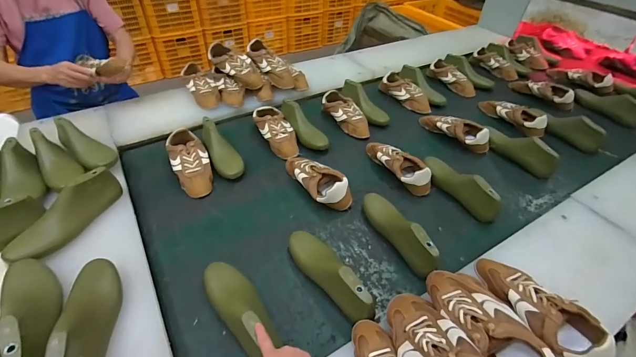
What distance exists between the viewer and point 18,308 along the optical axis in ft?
1.83

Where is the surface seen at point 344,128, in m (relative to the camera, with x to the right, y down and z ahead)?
(0.093, -0.173, 1.125)

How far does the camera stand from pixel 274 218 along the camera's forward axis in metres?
0.84

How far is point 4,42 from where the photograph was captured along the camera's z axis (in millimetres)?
1093

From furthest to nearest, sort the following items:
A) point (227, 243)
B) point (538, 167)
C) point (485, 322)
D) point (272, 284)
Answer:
point (538, 167) > point (227, 243) > point (272, 284) > point (485, 322)

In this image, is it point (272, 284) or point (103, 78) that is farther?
point (103, 78)

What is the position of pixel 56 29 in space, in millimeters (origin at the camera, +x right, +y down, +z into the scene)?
(-942, -539, 1163)

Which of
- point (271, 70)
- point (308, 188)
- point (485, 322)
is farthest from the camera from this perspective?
point (271, 70)

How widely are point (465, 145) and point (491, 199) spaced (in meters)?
0.32

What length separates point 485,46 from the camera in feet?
5.28

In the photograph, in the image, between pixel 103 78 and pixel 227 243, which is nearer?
pixel 227 243

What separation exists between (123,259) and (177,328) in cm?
18.7

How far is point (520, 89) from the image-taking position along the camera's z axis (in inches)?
55.75

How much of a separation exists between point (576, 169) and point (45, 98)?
74.74 inches

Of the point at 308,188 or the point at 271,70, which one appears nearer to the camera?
the point at 308,188

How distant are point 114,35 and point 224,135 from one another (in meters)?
0.69

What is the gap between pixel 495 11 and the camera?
1837 millimetres

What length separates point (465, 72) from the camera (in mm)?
1456

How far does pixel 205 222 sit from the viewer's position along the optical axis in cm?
82.2

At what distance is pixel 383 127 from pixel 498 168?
0.40 metres

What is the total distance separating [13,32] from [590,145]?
200.1 cm

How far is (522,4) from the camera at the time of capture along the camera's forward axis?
171.7 centimetres

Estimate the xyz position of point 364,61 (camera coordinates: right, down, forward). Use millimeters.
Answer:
(214, -537, 1482)
